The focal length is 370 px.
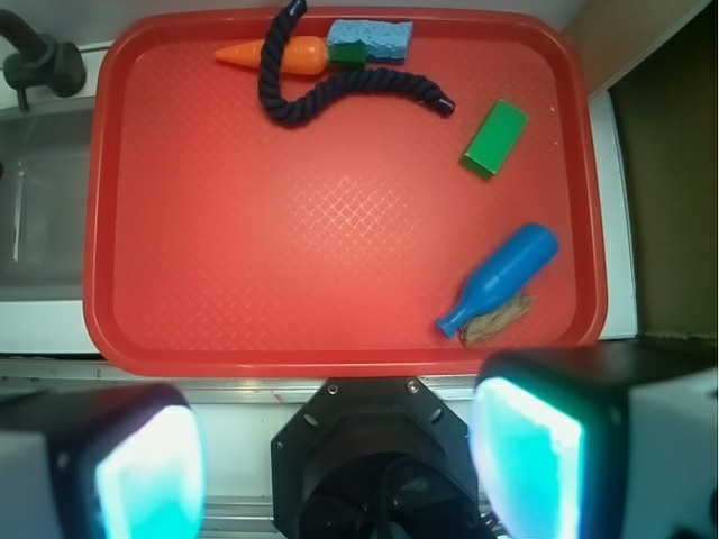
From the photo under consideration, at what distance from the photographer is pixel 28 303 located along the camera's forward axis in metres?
0.29

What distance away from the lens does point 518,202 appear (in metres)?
0.29

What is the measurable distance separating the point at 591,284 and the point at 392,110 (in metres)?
0.21

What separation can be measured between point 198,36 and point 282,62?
83 millimetres

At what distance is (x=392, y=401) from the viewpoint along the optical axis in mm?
257

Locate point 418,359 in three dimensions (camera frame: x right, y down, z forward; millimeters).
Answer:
(57, 63, 272)

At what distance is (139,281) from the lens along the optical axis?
0.930ft

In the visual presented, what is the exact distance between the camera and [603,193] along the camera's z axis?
0.984ft

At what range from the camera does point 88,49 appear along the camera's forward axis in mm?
311

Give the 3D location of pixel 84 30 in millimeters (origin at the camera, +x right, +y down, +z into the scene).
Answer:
(-229, -218, 300)

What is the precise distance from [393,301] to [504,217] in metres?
0.11

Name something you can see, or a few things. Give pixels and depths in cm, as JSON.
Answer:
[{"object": "bottle", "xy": [501, 279], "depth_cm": 27.1}]

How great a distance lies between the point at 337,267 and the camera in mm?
288

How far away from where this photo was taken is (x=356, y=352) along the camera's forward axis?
28.1cm

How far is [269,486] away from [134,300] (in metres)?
0.18
